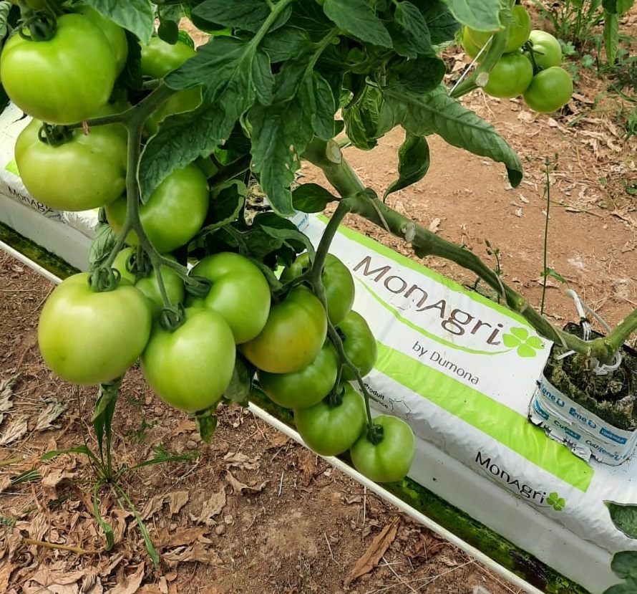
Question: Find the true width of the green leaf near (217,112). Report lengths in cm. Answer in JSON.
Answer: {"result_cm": 5.9}

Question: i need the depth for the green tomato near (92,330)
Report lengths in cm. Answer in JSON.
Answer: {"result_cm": 70.2}

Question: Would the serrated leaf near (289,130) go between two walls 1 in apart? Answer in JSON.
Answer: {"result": false}

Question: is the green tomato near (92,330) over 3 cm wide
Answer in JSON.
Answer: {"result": true}

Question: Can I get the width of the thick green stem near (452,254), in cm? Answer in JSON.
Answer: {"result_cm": 1.6}

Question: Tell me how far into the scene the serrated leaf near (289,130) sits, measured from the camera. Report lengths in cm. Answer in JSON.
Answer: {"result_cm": 73.2}

